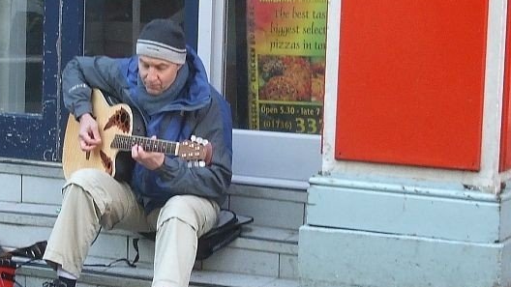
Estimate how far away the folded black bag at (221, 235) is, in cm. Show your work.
Endpoints: (239, 215), (196, 260)
True size ≈ 26.2 cm
Size in pixels = √((239 - 196)² + (260 - 215)²) = 62 px
Focal length ≈ 1360 px
Depth = focal length × true size / size in pixels = 1360 × 26.2 / 62 = 574.7 cm
